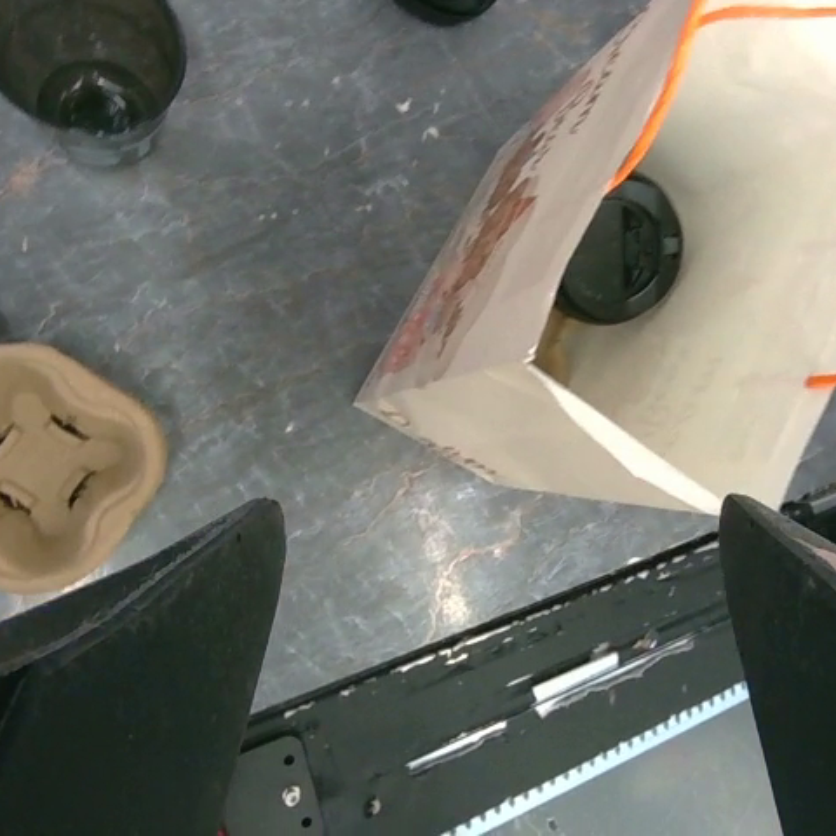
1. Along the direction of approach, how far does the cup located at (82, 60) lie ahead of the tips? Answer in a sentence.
For the fingertips to be even with the cup located at (82, 60), the arm must advance 13.5 inches.
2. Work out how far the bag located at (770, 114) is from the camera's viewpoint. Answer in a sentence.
In this image, the depth of the bag located at (770, 114) is roughly 14.8 inches.
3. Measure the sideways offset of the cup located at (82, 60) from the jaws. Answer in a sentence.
The sideways correction needed to align the end effector with the cup located at (82, 60) is 9.2 inches left.
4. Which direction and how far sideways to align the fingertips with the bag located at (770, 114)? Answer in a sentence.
Centering the tool tip on the bag located at (770, 114) calls for a sideways translation of 5.3 inches right.
